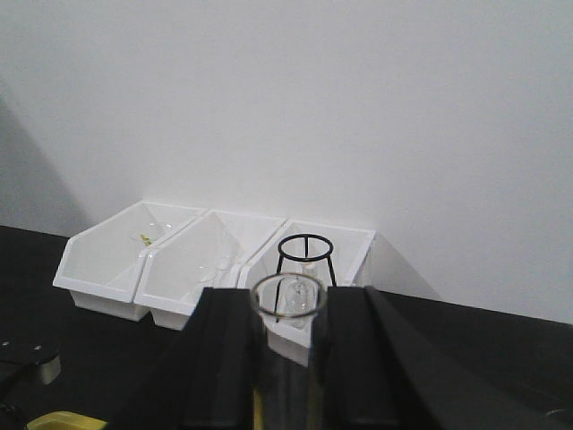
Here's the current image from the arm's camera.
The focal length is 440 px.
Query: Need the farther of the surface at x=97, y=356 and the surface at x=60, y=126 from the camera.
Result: The surface at x=60, y=126
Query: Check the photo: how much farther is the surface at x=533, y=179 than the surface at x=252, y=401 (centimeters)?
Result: About 54.3 centimeters
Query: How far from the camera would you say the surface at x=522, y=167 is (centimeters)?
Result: About 62.3 centimeters
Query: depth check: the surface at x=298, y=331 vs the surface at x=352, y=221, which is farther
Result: The surface at x=352, y=221
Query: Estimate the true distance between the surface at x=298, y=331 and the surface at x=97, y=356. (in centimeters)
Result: About 63.2 centimeters
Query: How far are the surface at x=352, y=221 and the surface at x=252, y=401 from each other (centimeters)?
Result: About 67.5 centimeters
